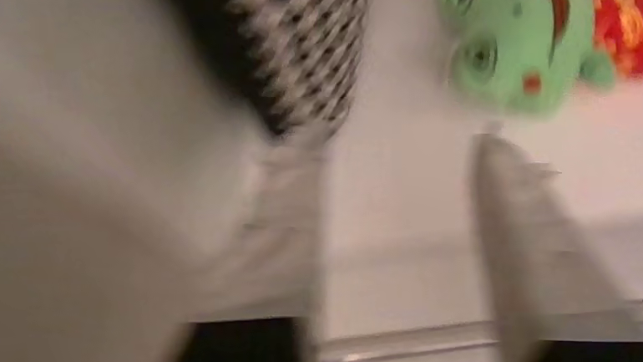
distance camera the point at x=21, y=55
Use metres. 0.193
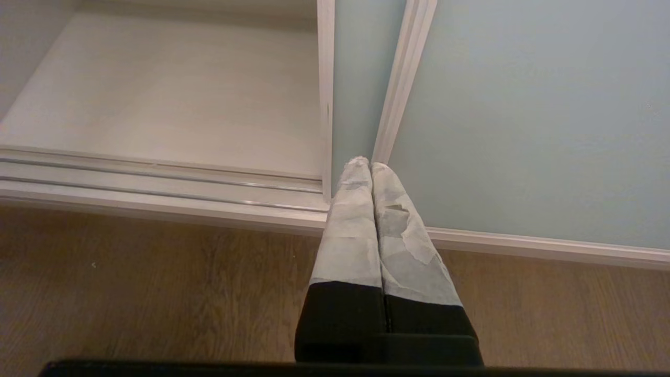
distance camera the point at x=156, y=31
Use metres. 0.849
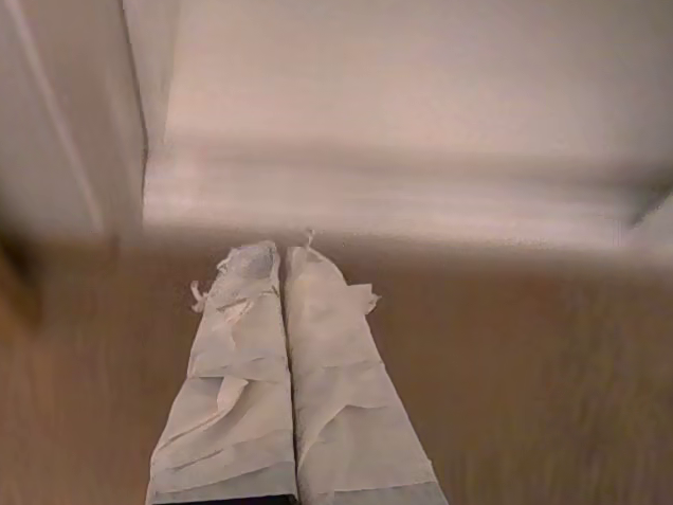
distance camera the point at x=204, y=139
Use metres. 0.780
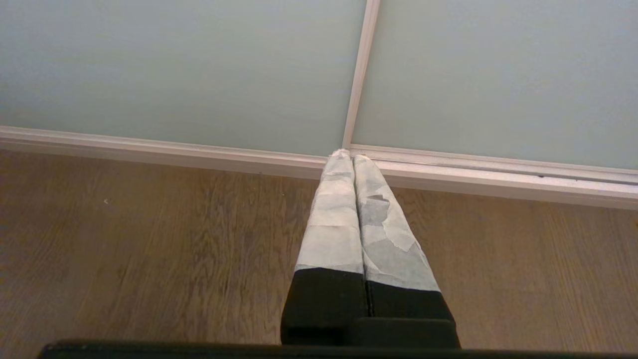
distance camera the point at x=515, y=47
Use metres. 0.421
